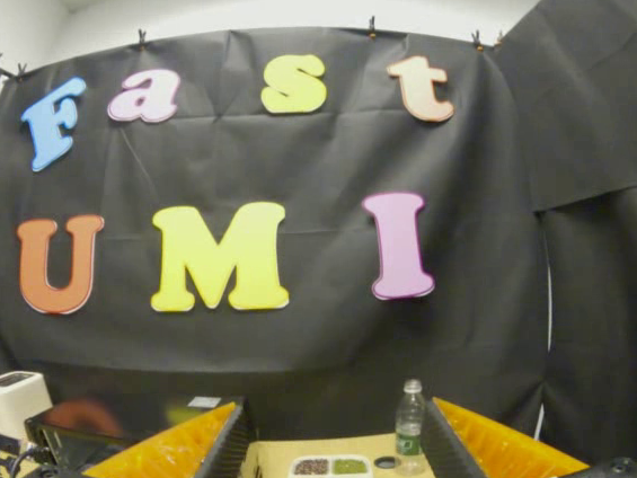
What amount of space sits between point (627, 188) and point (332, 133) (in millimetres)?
788

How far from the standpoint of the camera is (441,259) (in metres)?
0.90

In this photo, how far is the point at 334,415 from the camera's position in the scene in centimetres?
80.3

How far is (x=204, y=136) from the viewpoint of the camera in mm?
958

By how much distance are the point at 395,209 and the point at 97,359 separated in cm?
92.2

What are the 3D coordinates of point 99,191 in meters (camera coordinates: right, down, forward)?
(-0.631, -0.169, 0.895)

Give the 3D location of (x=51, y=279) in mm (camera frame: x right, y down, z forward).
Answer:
(-762, 111, 810)

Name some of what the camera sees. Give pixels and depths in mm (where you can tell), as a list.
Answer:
- small sectioned dish (330, 475): 546 mm
- oven (113, 427)
- bottle (408, 427): 545 mm

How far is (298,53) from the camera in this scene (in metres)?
1.04

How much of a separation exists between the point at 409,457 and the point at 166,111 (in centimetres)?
118.0

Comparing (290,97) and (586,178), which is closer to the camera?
(586,178)

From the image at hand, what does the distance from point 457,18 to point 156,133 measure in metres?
1.26

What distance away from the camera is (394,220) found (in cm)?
91.1

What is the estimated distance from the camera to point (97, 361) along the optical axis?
78.3 cm

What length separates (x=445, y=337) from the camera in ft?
2.81

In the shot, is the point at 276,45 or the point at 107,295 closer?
the point at 107,295

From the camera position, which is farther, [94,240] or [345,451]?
[94,240]

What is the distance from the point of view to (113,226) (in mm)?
878
